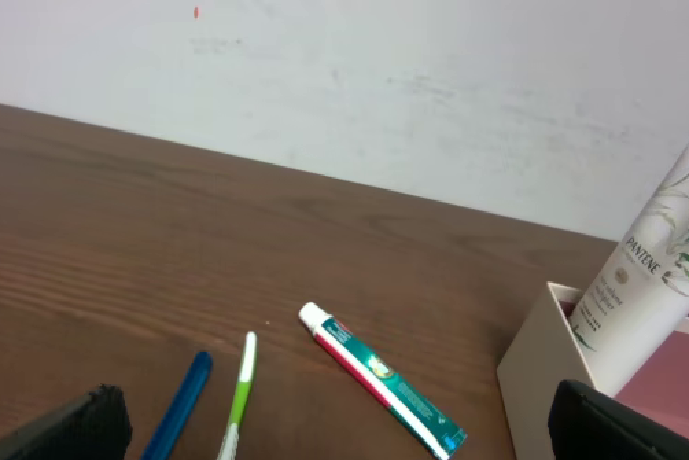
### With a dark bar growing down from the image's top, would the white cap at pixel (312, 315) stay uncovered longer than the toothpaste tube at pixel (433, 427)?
No.

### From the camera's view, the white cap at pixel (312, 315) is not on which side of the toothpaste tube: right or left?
Right.

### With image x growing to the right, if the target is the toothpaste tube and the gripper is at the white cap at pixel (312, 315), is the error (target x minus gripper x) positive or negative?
Positive.

